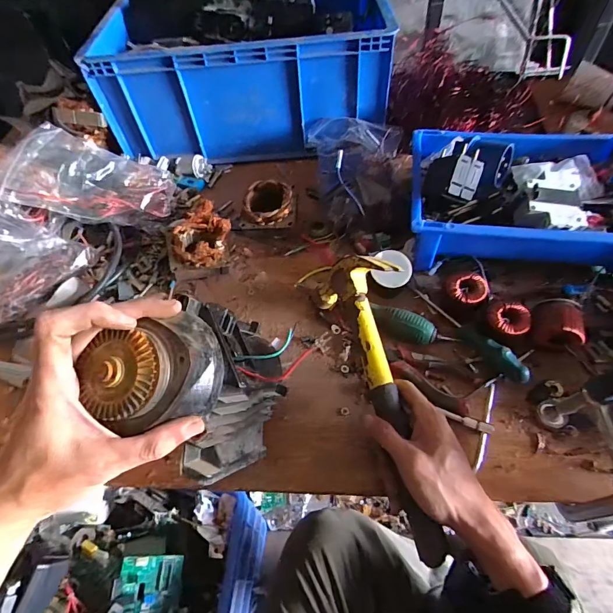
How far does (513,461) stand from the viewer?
39.3 centimetres

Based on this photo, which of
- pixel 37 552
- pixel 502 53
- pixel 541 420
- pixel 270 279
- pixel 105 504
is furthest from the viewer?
pixel 502 53

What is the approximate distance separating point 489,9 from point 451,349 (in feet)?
3.387

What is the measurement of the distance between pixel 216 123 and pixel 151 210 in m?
0.188

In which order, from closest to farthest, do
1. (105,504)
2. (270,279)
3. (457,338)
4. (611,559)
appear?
(457,338)
(270,279)
(105,504)
(611,559)

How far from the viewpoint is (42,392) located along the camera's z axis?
0.740 feet

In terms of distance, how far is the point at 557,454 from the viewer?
389mm

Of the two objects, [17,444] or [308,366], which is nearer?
[17,444]

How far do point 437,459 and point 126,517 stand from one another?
63.0 centimetres

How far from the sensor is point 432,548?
0.340 m

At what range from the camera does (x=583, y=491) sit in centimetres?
38.0

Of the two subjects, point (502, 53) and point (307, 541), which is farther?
point (502, 53)

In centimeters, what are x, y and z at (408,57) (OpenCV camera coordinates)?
(18.1, -44.1, 67.9)

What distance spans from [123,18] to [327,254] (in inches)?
23.32

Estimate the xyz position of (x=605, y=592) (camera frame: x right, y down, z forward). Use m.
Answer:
(0.699, 0.668, 0.893)

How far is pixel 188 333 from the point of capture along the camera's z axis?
0.873 ft

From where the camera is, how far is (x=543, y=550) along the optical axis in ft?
1.693

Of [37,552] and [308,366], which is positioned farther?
[308,366]

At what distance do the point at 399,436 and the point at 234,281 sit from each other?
0.325 meters

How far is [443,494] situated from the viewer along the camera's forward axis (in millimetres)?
321

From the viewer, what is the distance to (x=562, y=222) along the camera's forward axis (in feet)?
1.478

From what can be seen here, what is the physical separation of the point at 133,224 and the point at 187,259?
0.144m

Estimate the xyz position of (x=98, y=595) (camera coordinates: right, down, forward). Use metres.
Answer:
(-0.319, 0.442, 0.585)
